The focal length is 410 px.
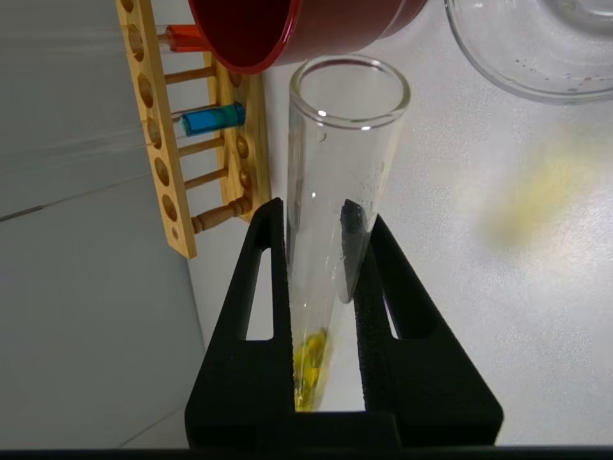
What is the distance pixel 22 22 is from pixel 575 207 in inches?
18.55

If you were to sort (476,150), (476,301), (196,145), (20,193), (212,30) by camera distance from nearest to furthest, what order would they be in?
(212,30) → (476,150) → (476,301) → (196,145) → (20,193)

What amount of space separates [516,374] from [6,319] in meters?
0.527

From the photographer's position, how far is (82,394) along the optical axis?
568 millimetres

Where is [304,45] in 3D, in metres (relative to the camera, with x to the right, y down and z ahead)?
(-0.001, -0.074, 0.165)

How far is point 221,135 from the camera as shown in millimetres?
365

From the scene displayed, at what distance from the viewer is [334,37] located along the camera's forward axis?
173mm

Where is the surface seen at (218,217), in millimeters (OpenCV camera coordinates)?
(-76, -11, 350)

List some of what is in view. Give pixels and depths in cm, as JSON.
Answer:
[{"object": "container", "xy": [554, 89], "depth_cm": 14.3}]

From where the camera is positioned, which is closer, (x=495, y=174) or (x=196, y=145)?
(x=495, y=174)

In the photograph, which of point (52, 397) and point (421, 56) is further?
point (52, 397)

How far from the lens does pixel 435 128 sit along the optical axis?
0.224m

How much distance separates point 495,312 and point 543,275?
0.125ft

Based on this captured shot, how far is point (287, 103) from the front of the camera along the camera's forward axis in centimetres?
30.6

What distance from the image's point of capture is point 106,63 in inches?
17.20

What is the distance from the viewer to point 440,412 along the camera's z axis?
0.223 ft

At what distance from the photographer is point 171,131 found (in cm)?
27.9

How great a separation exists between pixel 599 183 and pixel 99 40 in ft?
1.507
